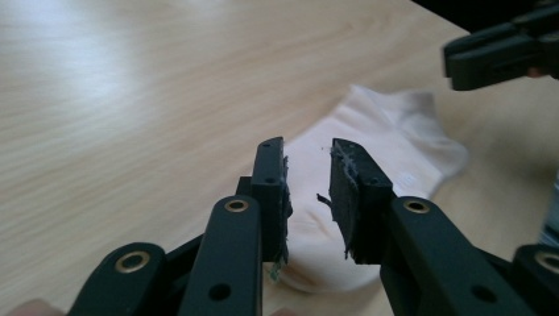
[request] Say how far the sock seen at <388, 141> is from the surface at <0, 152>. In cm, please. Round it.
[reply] 23
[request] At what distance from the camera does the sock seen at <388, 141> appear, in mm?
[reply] 207
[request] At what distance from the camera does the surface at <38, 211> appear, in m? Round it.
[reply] 0.13
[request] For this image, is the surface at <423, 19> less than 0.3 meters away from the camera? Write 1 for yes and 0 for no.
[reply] 0
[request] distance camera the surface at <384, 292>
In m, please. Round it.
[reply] 0.13
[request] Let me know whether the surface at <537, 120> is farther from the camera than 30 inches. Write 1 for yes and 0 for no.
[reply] 0
